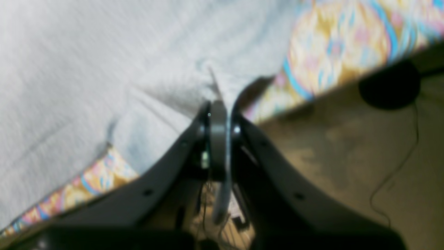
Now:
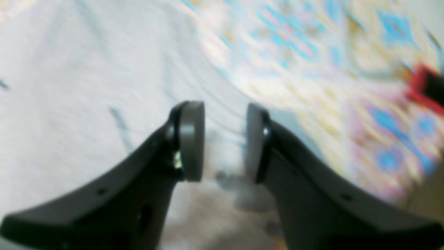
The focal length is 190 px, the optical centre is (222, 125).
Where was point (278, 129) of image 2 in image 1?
on the gripper
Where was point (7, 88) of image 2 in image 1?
out of view
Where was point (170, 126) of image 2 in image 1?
on the gripper
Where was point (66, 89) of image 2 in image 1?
out of view
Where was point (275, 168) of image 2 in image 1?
on the gripper
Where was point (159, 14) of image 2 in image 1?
out of view
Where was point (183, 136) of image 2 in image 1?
moved
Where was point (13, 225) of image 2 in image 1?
on the gripper
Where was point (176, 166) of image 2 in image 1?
on the gripper
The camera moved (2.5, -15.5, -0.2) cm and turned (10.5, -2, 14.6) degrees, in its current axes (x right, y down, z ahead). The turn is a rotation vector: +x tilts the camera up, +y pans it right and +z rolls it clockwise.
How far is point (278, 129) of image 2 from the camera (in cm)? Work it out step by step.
In image 1: it moves with the camera, so can't triangulate
Depth ≈ 8.9 cm
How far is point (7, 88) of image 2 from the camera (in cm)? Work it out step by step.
In image 1: out of view, so can't triangulate
Depth ≈ 27.1 cm
